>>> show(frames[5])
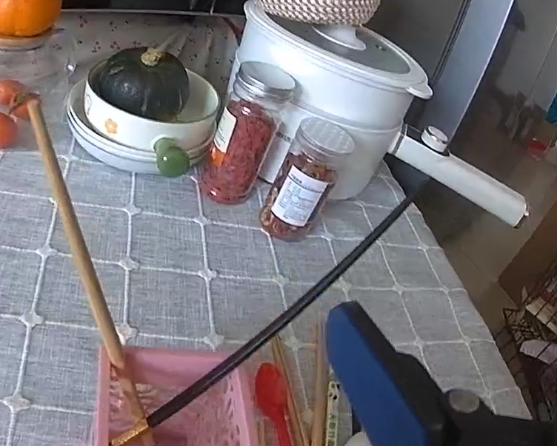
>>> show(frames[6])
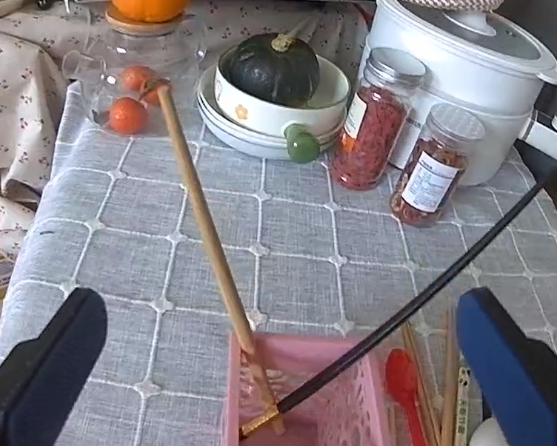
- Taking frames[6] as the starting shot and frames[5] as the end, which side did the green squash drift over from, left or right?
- Right
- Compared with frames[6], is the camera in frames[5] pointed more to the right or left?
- Right
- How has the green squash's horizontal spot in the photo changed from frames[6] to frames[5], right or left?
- Left
